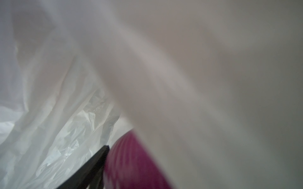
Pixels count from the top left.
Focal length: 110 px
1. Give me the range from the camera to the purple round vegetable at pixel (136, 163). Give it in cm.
7.7 centimetres
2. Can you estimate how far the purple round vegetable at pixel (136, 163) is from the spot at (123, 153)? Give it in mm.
13 millimetres
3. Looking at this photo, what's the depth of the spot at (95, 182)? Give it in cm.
7.8 centimetres
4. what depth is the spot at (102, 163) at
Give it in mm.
83 millimetres
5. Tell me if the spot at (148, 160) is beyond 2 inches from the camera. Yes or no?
yes
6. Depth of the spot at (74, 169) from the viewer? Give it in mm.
257 millimetres
